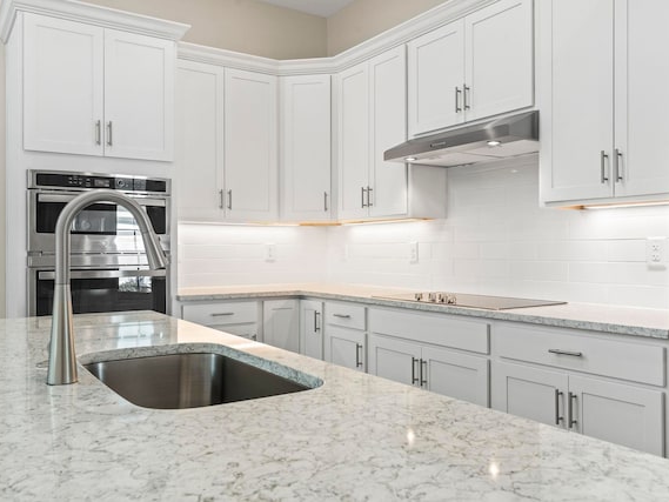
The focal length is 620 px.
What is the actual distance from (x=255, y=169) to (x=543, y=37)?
7.05 feet

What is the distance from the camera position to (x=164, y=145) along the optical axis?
147 inches

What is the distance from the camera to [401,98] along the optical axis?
3.77m

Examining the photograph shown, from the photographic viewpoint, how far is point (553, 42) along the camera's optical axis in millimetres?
2816

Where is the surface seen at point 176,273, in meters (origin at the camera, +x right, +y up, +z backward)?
(-0.98, -0.14, -3.85)

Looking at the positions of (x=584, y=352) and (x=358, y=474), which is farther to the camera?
(x=584, y=352)

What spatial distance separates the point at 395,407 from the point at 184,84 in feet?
11.4

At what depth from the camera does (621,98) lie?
8.31ft

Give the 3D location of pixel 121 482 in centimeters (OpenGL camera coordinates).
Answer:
(-25, -27, -74)

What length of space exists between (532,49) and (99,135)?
2.38 meters

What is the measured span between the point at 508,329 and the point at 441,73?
157 cm

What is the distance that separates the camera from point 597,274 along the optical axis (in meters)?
2.98

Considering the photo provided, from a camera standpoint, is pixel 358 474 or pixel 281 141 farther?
pixel 281 141

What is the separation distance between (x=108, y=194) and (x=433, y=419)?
2.50 feet

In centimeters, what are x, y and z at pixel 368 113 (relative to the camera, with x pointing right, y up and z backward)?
(22, 91, -407)

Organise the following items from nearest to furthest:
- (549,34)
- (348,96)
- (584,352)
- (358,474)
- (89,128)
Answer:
1. (358,474)
2. (584,352)
3. (549,34)
4. (89,128)
5. (348,96)

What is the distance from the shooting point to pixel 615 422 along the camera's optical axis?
2.25 m

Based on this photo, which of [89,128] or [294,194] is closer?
[89,128]

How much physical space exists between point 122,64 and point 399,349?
227 centimetres

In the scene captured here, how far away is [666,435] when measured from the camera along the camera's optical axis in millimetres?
2101

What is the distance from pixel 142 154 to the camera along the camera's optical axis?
3.67m

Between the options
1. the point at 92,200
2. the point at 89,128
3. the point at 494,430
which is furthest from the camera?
the point at 89,128

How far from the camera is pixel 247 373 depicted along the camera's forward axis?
5.23 ft
